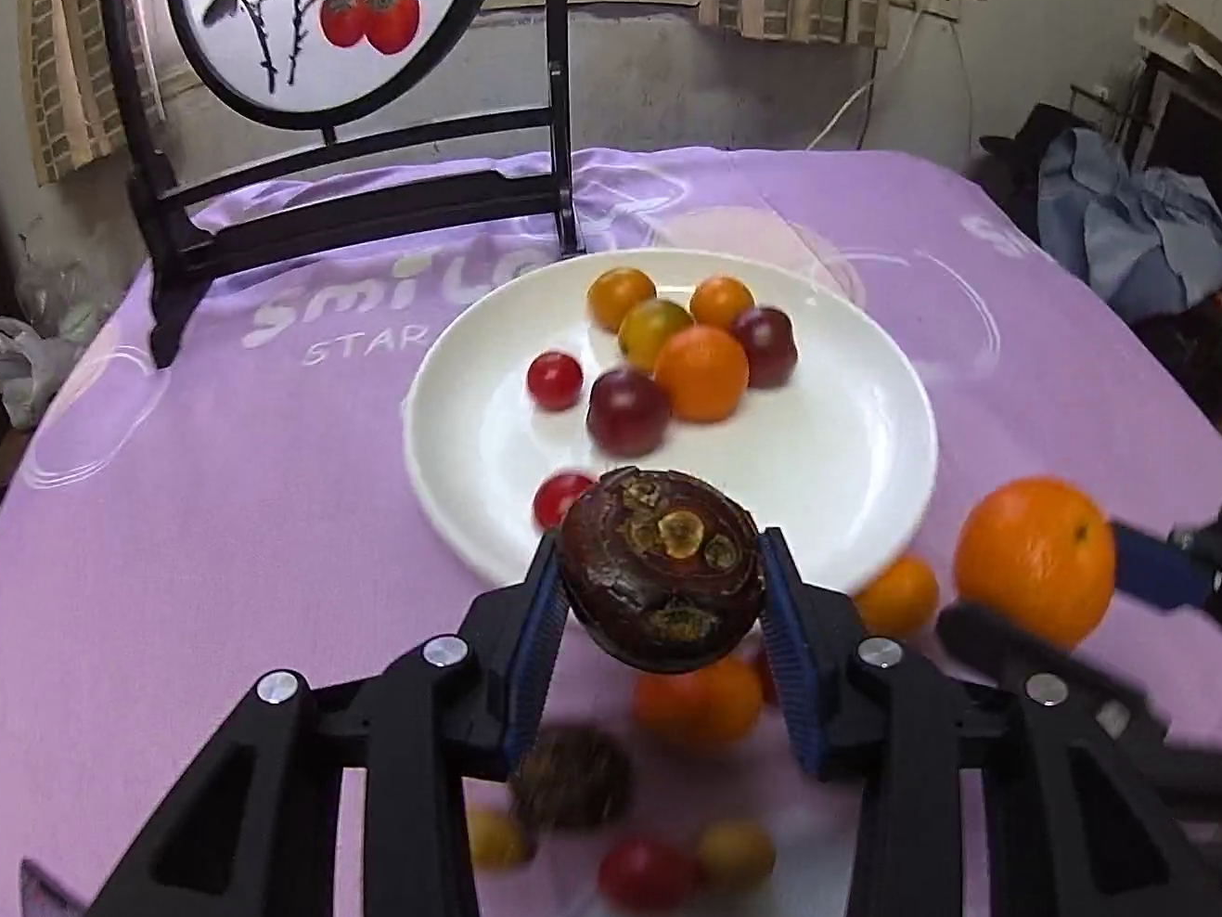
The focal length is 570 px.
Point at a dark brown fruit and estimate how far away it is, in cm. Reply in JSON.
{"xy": [662, 571], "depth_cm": 9.9}
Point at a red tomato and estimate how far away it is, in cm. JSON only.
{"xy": [647, 872], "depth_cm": 13.0}
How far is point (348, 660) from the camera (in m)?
0.19
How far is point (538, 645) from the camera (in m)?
0.09
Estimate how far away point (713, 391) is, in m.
0.27
